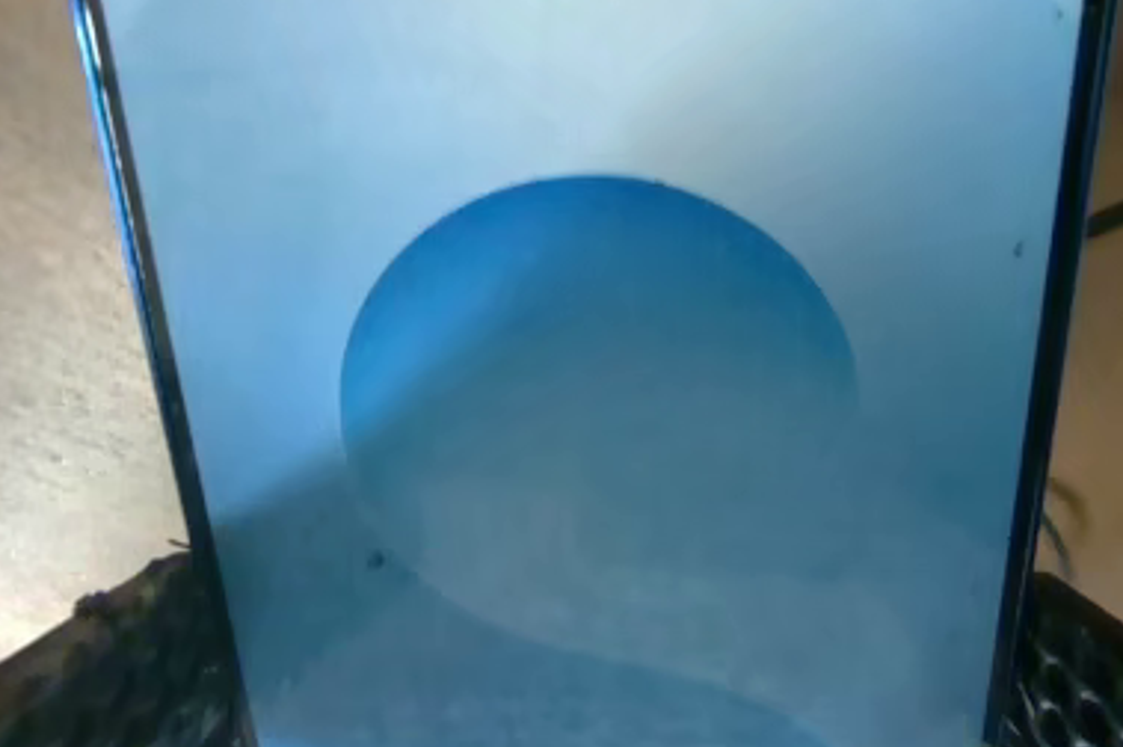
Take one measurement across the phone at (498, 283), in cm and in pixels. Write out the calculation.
Physical span ~ 7.7 cm
Edge pixels: (131, 283), (1071, 283)
Span in the image = 1071 - 131 = 940 px
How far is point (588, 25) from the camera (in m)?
0.07
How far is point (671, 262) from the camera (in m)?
0.08
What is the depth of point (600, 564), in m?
0.09
